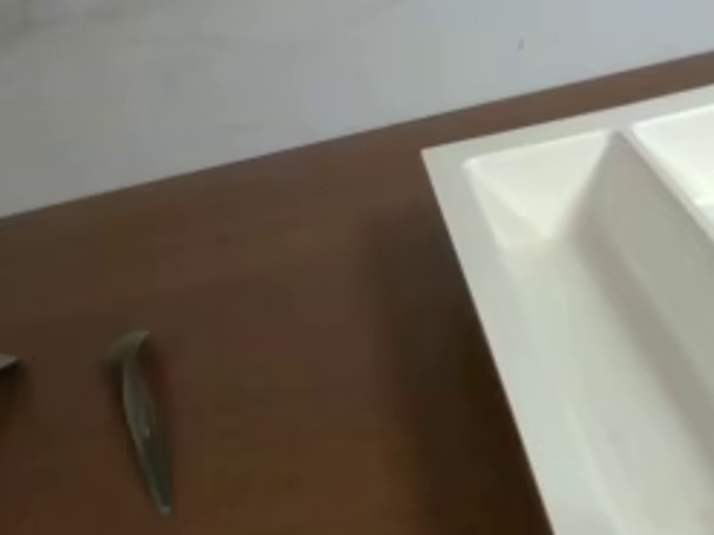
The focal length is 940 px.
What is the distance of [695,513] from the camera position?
30.9cm

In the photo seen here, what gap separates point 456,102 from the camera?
618 mm

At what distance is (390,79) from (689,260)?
28.5 centimetres

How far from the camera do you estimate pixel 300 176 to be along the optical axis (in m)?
0.582

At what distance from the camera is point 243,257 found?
0.509 meters

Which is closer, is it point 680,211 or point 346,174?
point 680,211

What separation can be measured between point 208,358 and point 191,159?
21.9cm

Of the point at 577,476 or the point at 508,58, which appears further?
the point at 508,58

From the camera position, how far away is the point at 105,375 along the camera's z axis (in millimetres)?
440

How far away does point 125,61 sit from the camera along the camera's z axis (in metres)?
0.581

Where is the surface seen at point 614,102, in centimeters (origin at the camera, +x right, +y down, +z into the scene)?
(15.8, -10.2, 58.4)

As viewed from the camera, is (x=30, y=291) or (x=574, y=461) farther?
(x=30, y=291)

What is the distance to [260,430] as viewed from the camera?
38.3 centimetres

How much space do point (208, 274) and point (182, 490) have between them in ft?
0.534

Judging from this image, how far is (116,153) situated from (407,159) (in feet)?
0.632

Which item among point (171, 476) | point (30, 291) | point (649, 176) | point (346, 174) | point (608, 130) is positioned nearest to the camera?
point (171, 476)

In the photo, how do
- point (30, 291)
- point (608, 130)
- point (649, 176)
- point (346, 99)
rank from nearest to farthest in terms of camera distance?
point (649, 176), point (608, 130), point (30, 291), point (346, 99)

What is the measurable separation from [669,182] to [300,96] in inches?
10.84

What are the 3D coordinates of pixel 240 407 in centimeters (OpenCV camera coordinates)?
(-5.0, 6.0, 39.9)

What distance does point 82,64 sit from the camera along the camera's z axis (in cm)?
57.9

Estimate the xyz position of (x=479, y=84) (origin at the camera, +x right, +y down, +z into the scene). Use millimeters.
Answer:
(79, -119, 614)

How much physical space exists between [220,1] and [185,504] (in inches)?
13.13

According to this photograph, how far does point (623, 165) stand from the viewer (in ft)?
1.428
